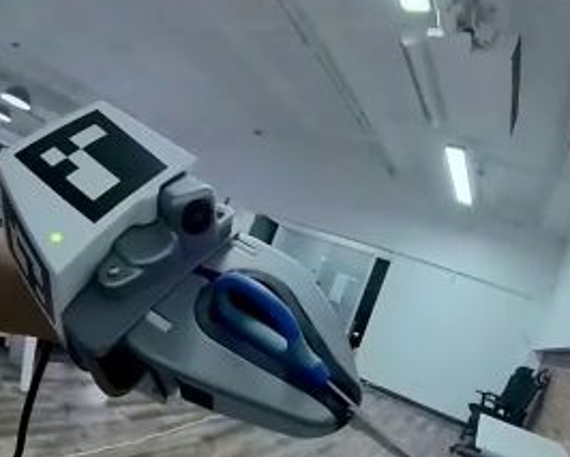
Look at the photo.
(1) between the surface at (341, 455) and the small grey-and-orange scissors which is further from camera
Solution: I don't see the small grey-and-orange scissors anywhere in the frame.
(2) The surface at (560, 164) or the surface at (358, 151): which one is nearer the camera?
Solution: The surface at (560, 164)
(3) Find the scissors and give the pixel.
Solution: (262, 333)
